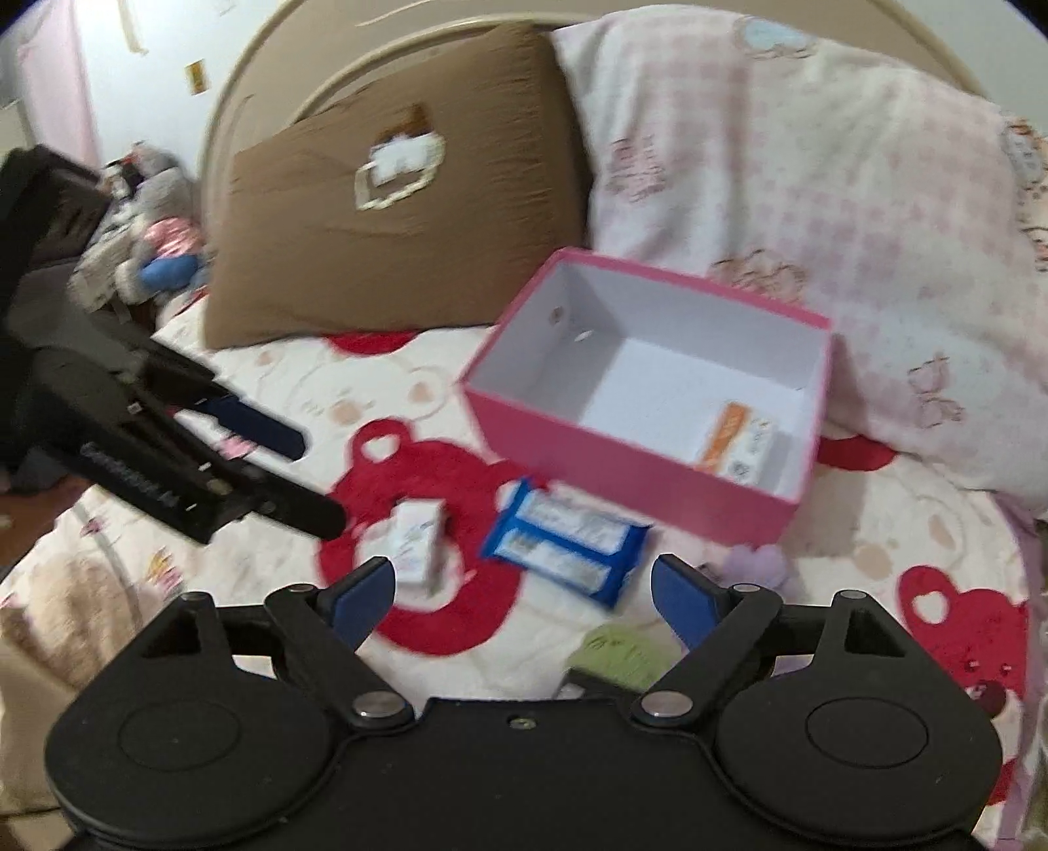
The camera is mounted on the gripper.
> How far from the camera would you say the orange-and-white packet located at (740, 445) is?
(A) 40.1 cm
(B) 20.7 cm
(A) 40.1 cm
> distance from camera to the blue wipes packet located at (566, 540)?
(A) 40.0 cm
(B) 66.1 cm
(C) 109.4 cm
(A) 40.0 cm
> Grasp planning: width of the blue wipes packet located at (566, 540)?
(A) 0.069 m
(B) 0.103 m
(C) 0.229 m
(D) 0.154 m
(A) 0.069 m
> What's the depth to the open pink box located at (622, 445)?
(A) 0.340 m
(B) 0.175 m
(A) 0.340 m
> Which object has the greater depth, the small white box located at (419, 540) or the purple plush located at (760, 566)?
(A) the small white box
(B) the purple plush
(A) the small white box
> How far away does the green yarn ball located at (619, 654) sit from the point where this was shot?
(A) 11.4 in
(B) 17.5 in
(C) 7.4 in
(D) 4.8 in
(A) 11.4 in
